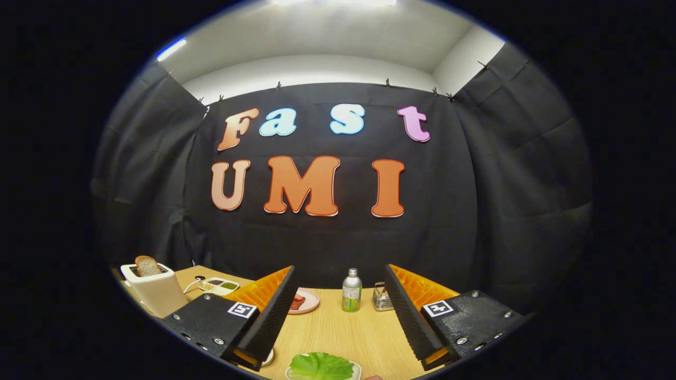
Prompt: Please tell me the depth of the small metal holder at x=381, y=297 as seen from the camera. Report lengths in inches.
Response: 18.8 in

Prompt: quick check: the silver cap at x=353, y=272 or the spot at x=212, y=108 closer to cam?
Response: the silver cap at x=353, y=272

Prompt: Find the distance between the small white dish at x=221, y=286 and the camera. Report lengths in inches.
Response: 19.5 in

Prompt: Tell me the distance from the camera to the spot at x=376, y=148. Report lengths in inches.
Response: 36.5 in

Prompt: Determine the additional camera distance of the spot at x=273, y=142 over the round pink plate at x=309, y=302. Report lengths in inches.
Response: 16.2 in

Prompt: What distance separates the round pink plate at x=309, y=302 from the small white dish at x=221, y=286 in inches?
Response: 15.2 in

Prompt: What distance is there between the silver cap at x=353, y=272 and the small metal holder at x=381, y=297 in inches?
Response: 6.1 in

Prompt: Need depth of the spot at x=340, y=110 from the camera. Report lengths in inches.
Response: 40.0 in

